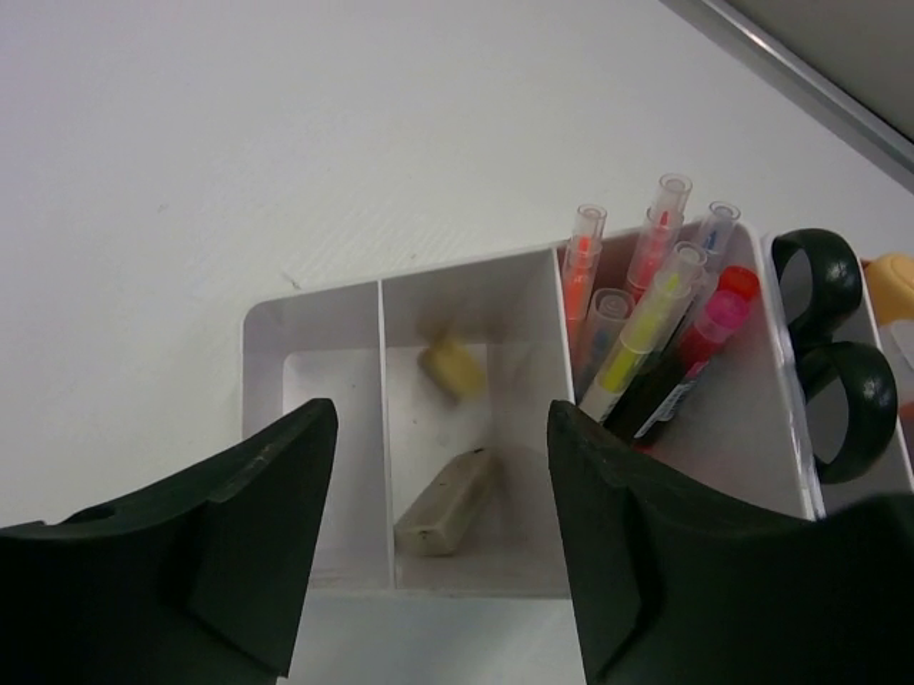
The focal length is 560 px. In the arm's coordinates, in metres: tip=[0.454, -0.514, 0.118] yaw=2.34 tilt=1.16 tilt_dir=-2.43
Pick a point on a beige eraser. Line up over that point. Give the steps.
Beige eraser: pixel (433, 527)
Where the gripper would land: (420, 448)
Gap right in the image ≈ 0.004 m
Gap up in the image ≈ -0.032 m
Image right, in the arm's axes = (cos(yaw), sin(yaw)) = (cos(2.34), sin(2.34)) = (-0.696, 0.718)
Image up, in the arm's axes = (-sin(yaw), cos(yaw)) = (-0.718, -0.696)
Move = gap right × image right + gap up × image up = 0.004 × (-0.696, 0.718) + (-0.032) × (-0.718, -0.696) = (0.020, 0.025) m
Goal = tip + move = (0.454, -0.514) + (0.020, 0.025) = (0.474, -0.489) m
Length of the move = √(0.020² + 0.025²) = 0.032 m
Lined up before moving (within 0.02 m)? 0.032 ≥ 0.02, so no
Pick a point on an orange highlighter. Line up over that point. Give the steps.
Orange highlighter: pixel (581, 253)
Where the gripper would land: (420, 448)
Gap right in the image ≈ 0.036 m
Gap up in the image ≈ 0.040 m
Image right, in the arm's axes = (cos(yaw), sin(yaw)) = (cos(2.34), sin(2.34)) = (-0.696, 0.718)
Image up, in the arm's axes = (-sin(yaw), cos(yaw)) = (-0.718, -0.696)
Move = gap right × image right + gap up × image up = 0.036 × (-0.696, 0.718) + 0.040 × (-0.718, -0.696) = (-0.054, -0.002) m
Goal = tip + move = (0.454, -0.514) + (-0.054, -0.002) = (0.400, -0.516) m
Length of the move = √((-0.054)² + (-0.002)²) = 0.054 m
Lined up before moving (within 0.02 m)? 0.054 ≥ 0.02, so no
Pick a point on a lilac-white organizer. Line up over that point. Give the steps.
Lilac-white organizer: pixel (496, 314)
Where the gripper would land: (420, 448)
Gap right in the image ≈ 0.025 m
Gap up in the image ≈ 0.046 m
Image right, in the arm's axes = (cos(yaw), sin(yaw)) = (cos(2.34), sin(2.34)) = (-0.696, 0.718)
Image up, in the arm's axes = (-sin(yaw), cos(yaw)) = (-0.718, -0.696)
Move = gap right × image right + gap up × image up = 0.025 × (-0.696, 0.718) + 0.046 × (-0.718, -0.696) = (-0.050, -0.014) m
Goal = tip + move = (0.454, -0.514) + (-0.050, -0.014) = (0.404, -0.528) m
Length of the move = √((-0.050)² + (-0.014)²) = 0.052 m
Lined up before moving (within 0.02 m)? 0.052 ≥ 0.02, so no
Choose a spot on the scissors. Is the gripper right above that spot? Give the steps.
Scissors: pixel (830, 296)
Where the gripper would land: (420, 448)
Gap right in the image ≈ 0.086 m
Gap up in the image ≈ 0.021 m
Image right, in the arm's axes = (cos(yaw), sin(yaw)) = (cos(2.34), sin(2.34)) = (-0.696, 0.718)
Image up, in the arm's axes = (-sin(yaw), cos(yaw)) = (-0.718, -0.696)
Move = gap right × image right + gap up × image up = 0.086 × (-0.696, 0.718) + 0.021 × (-0.718, -0.696) = (-0.075, 0.047) m
Goal = tip + move = (0.454, -0.514) + (-0.075, 0.047) = (0.379, -0.467) m
Length of the move = √((-0.075)² + 0.047²) = 0.089 m
Lined up (within 0.02 m)? 0.089 ≥ 0.02, so no
